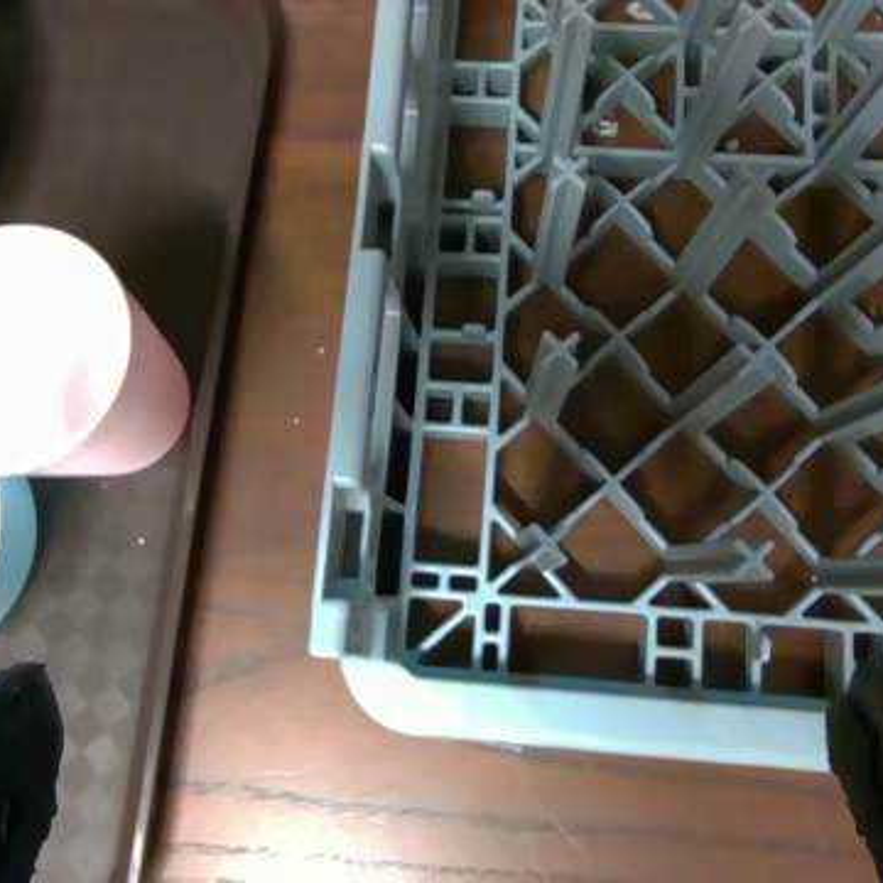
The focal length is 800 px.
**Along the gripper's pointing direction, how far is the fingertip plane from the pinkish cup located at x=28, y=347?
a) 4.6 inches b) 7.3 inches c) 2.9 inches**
b

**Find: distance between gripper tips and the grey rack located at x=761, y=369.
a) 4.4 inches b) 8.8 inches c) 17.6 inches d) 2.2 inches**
b

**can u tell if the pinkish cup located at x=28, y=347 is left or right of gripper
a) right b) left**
b

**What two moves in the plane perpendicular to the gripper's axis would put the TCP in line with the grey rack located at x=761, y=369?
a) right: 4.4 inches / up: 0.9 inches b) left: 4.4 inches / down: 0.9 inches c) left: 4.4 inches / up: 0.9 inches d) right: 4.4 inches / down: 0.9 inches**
d

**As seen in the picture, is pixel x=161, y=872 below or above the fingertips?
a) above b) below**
b

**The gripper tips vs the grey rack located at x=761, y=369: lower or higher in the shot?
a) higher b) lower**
b

